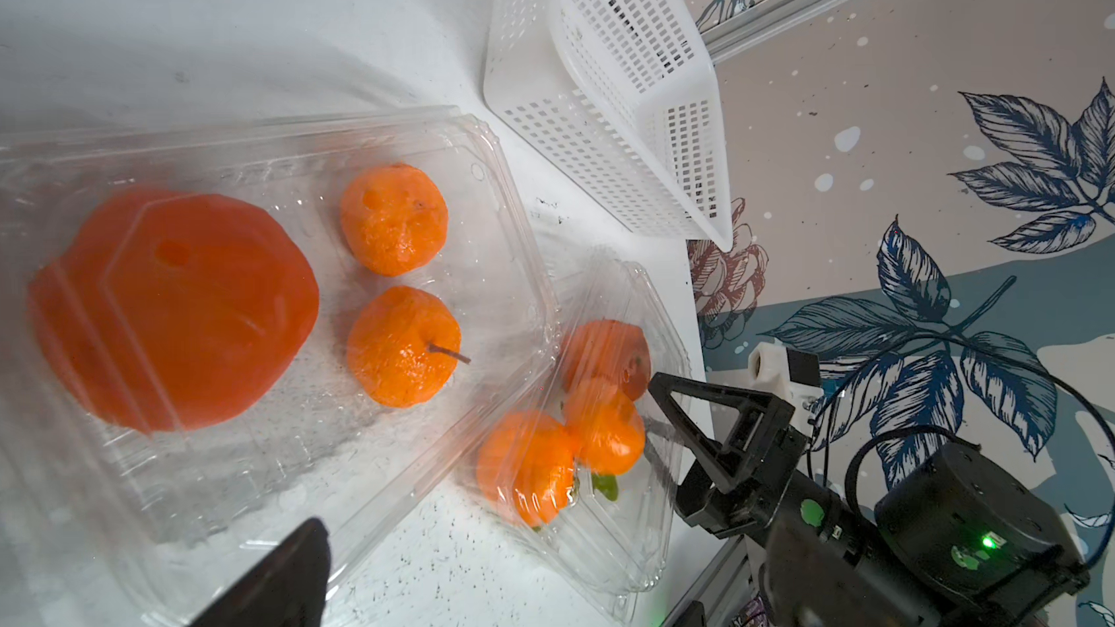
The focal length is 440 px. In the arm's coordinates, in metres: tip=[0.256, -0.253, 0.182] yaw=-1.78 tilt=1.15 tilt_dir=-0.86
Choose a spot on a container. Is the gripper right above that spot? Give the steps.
Container: pixel (146, 517)
Where the gripper would land: (231, 495)
Gap right in the picture ≈ -0.027 m
Gap up in the picture ≈ -0.006 m
Picture right, in the arm's axes = (cos(yaw), sin(yaw)) = (cos(-1.78), sin(-1.78)) = (-0.208, -0.978)
Picture up, in the arm's axes = (-sin(yaw), cos(yaw)) = (0.978, -0.208)
Move = gap right × picture right + gap up × picture up = -0.027 × (-0.208, -0.978) + (-0.006) × (0.978, -0.208) = (0.000, 0.028) m
Target = tip + move = (0.256, -0.253) + (0.000, 0.028) = (0.256, -0.225) m
Distance to move = √(0.000² + 0.028²) = 0.028 m
Lined up (within 0.02 m)? 0.028 ≥ 0.02, so no
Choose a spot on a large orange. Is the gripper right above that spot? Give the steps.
Large orange: pixel (405, 322)
Where the gripper would land: (231, 495)
Gap right in the picture ≈ 0.048 m
Gap up in the picture ≈ 0.075 m
Picture right, in the arm's axes = (cos(yaw), sin(yaw)) = (cos(-1.78), sin(-1.78)) = (-0.208, -0.978)
Picture up, in the arm's axes = (-sin(yaw), cos(yaw)) = (0.978, -0.208)
Move = gap right × picture right + gap up × picture up = 0.048 × (-0.208, -0.978) + 0.075 × (0.978, -0.208) = (0.063, -0.063) m
Target = tip + move = (0.256, -0.253) + (0.063, -0.063) = (0.319, -0.316) m
Distance to move = √(0.063² + (-0.063)²) = 0.089 m
Lined up (within 0.02 m)? 0.089 ≥ 0.02, so no
